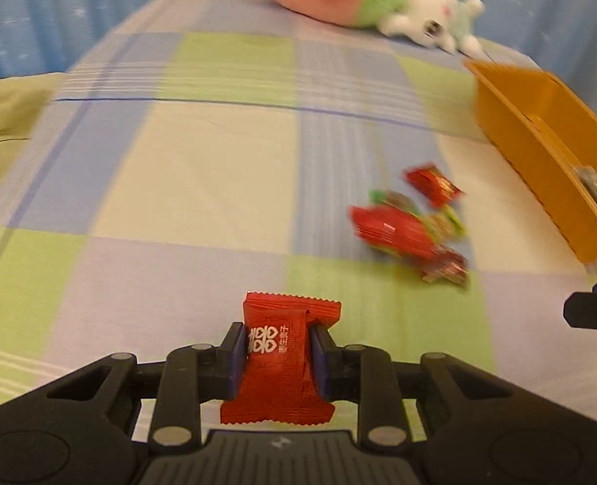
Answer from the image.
Do you think the point at (329,453) or the point at (270,228) is closer to the camera? The point at (329,453).
depth of the point at (83,447)
Round it. Approx. 5 cm.
distance from camera to the point at (281,157)? Round it. Approx. 31 cm.
Camera distance of the point at (445,206)? Round it. Approx. 28 cm.
Ranking the point at (11,131) and the point at (313,199) by distance from the camera, which comes out farther? The point at (11,131).
